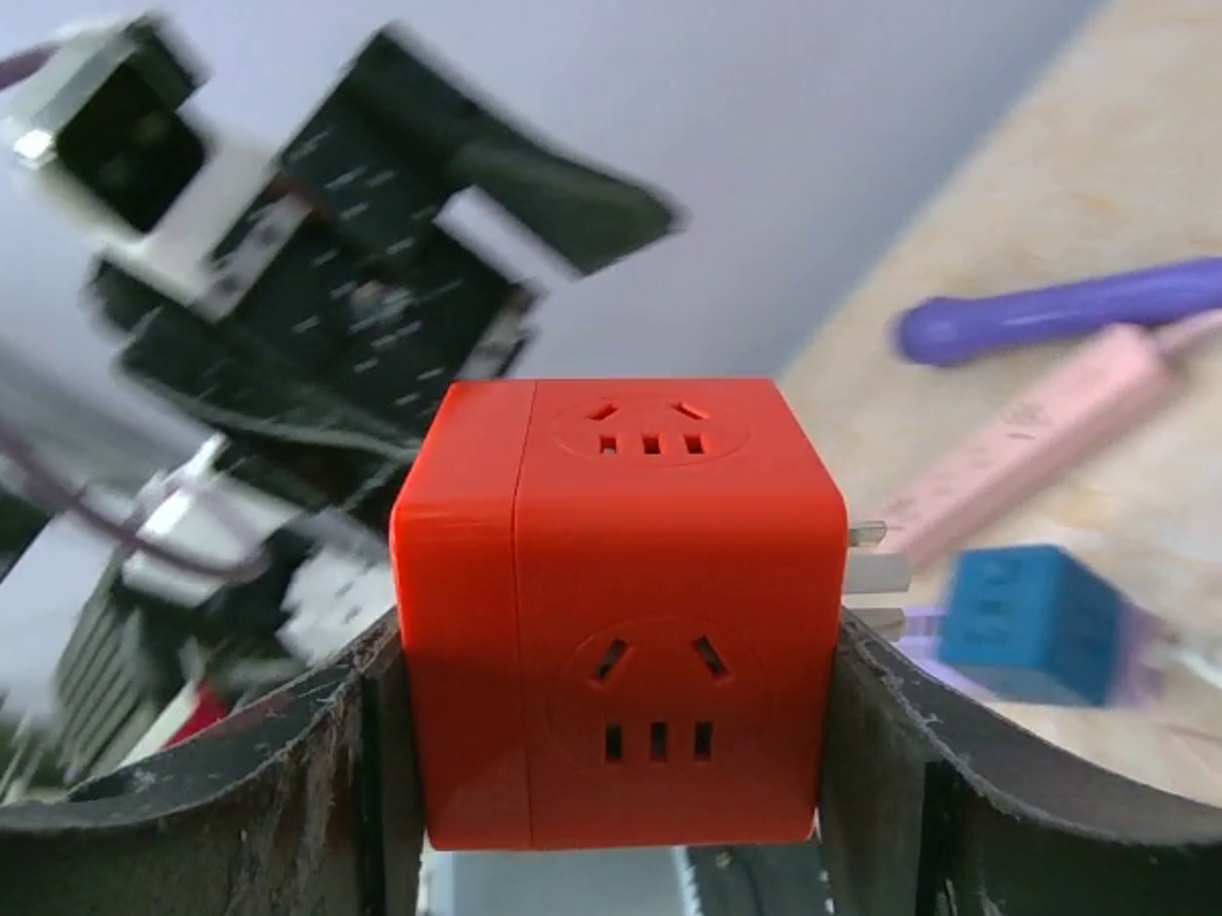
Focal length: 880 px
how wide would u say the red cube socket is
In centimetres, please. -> 5.7
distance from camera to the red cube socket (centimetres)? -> 11.2
